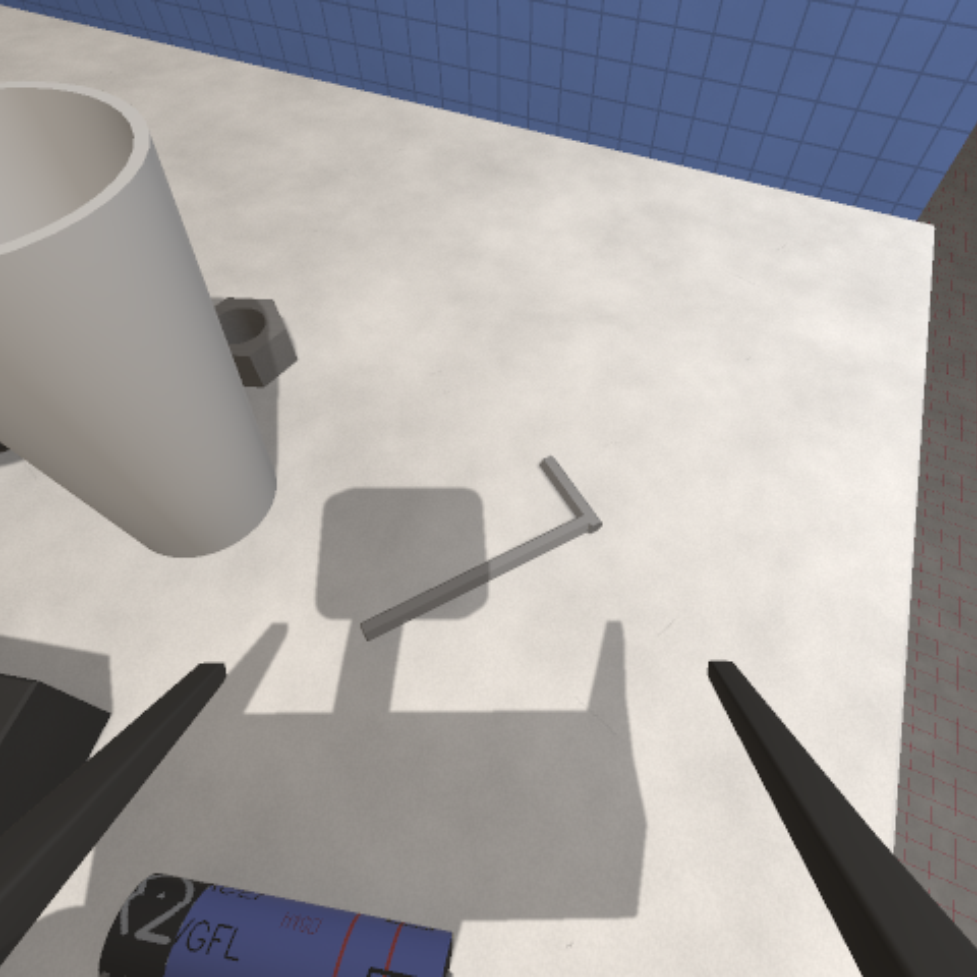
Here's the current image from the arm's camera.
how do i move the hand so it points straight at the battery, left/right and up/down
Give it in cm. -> The move is 4 centimetres left and 6 centimetres down.
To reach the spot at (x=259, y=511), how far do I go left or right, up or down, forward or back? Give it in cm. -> Move 8 centimetres left, 1 centimetre up and 9 centimetres forward.
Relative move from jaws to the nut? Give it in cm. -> 9 centimetres left, 6 centimetres up and 13 centimetres forward, gripper frame.
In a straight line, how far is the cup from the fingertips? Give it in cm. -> Looks like 10 centimetres.
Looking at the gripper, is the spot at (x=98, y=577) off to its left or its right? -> Confirmed: left.
